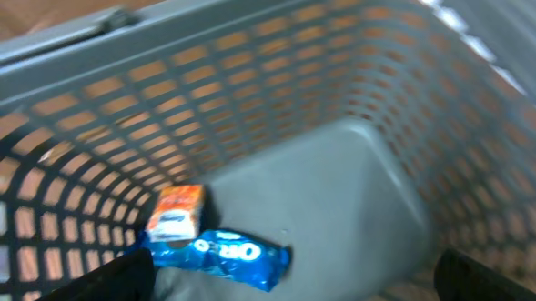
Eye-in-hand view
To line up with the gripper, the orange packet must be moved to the right in this image.
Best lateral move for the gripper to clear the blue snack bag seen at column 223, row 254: right.
